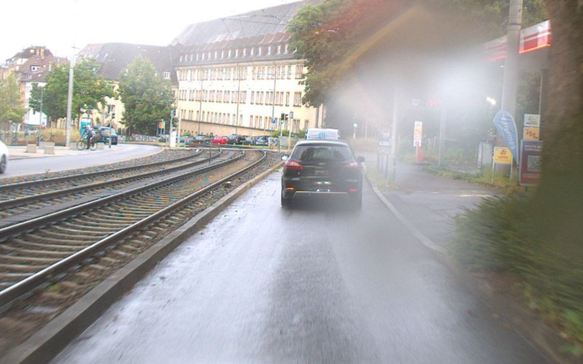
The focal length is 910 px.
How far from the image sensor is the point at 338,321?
24.6 feet

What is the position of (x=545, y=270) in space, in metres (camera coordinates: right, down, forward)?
(2.05, 0.68, 7.30)

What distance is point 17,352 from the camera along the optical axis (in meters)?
5.99

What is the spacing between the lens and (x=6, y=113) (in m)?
78.8

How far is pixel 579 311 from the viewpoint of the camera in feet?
19.9

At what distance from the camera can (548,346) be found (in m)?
6.66

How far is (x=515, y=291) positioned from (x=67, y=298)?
163 inches

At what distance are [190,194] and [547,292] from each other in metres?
17.3

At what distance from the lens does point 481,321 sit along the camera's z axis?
7.49 m

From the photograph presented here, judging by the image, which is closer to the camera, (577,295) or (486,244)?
(577,295)

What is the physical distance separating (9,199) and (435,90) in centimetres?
2617

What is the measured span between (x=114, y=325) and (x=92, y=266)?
361 cm

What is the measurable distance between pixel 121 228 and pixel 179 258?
428 centimetres

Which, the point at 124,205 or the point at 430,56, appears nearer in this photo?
the point at 124,205

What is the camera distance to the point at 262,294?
879 cm

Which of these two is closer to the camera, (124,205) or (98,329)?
(98,329)

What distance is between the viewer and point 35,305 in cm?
833

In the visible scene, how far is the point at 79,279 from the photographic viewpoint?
9.76 m

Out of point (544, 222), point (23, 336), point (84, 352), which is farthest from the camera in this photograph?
point (544, 222)

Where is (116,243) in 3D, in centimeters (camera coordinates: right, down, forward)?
(-237, 80, 1258)

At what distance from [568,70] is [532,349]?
10.5 feet

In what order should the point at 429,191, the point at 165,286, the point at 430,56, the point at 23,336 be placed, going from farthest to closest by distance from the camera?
1. the point at 430,56
2. the point at 429,191
3. the point at 165,286
4. the point at 23,336

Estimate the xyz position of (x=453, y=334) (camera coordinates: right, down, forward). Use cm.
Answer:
(127, 114, 713)
